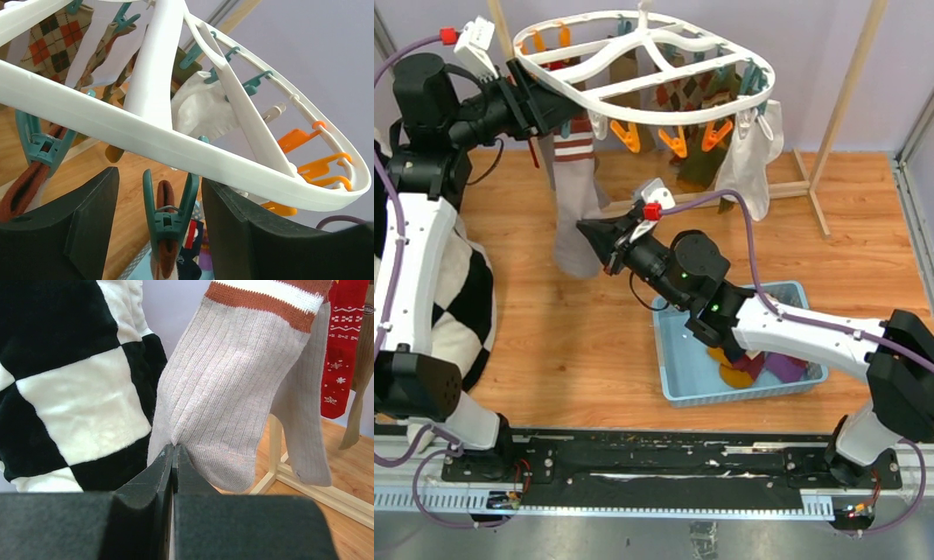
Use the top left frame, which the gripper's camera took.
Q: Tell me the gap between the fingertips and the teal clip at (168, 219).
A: 28 millimeters.
